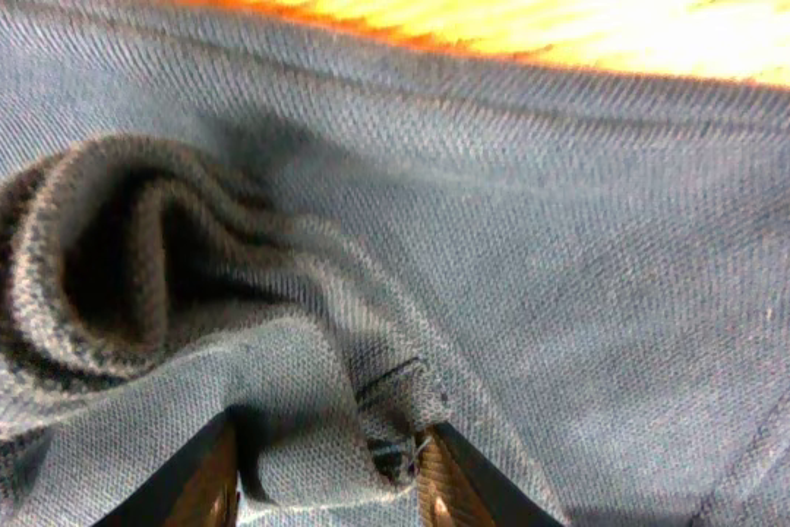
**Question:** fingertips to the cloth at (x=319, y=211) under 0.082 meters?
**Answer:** yes

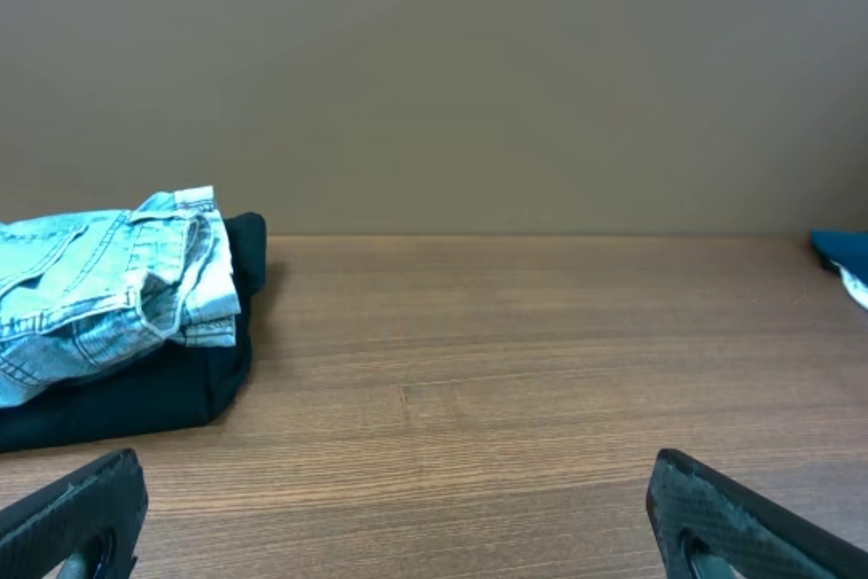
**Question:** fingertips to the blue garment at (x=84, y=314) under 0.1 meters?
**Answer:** no

